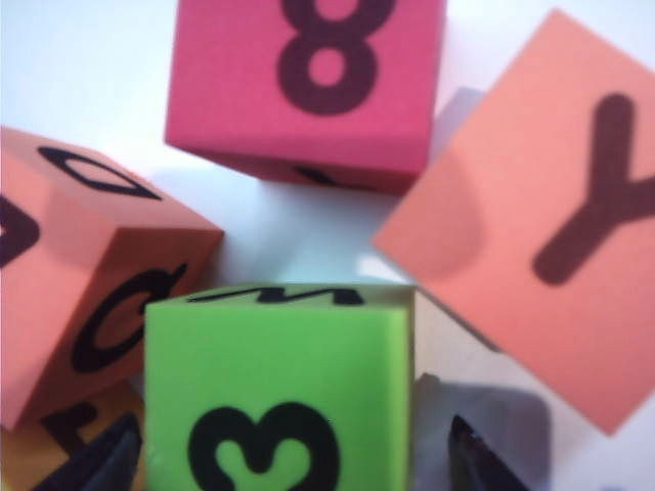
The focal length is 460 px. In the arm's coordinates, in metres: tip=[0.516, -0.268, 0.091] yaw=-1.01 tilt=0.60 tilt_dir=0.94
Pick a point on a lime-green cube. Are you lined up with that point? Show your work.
Lime-green cube: pixel (278, 393)
Spot straight below the gripper: (290, 432)
Gap right in the image ≈ 0.001 m
Gap up in the image ≈ 0.011 m
Image right, in the arm's axes = (cos(yaw), sin(yaw)) = (cos(-1.01), sin(-1.01)) = (0.532, -0.847)
Image up, in the arm's axes = (-sin(yaw), cos(yaw)) = (0.847, 0.532)
Move = gap right × image right + gap up × image up = 0.001 × (0.532, -0.847) + 0.011 × (0.847, 0.532) = (0.010, 0.005) m
New position = tip + move = (0.516, -0.268) + (0.010, 0.005) = (0.526, -0.263) m
Distance to move = √(0.010² + 0.005²) = 0.011 m
Lined up (within 0.02 m)? 0.011 < 0.02, so yes
